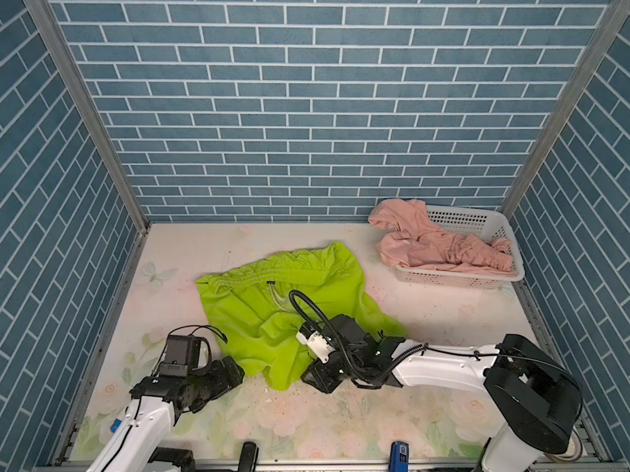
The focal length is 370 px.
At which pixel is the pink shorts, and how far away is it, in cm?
(406, 237), 110.2 cm
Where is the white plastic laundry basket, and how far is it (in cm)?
(491, 224), 114.9 cm
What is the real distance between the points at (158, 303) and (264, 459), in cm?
50.8
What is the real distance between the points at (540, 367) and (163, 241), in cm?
107.7
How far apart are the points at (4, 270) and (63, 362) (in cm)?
28.4
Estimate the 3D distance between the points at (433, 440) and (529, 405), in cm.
41.9
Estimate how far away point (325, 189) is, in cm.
118.7
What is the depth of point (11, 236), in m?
0.723
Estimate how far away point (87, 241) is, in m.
0.979
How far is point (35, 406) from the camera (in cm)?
78.3
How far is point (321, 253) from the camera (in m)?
1.076
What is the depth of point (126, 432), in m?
0.518
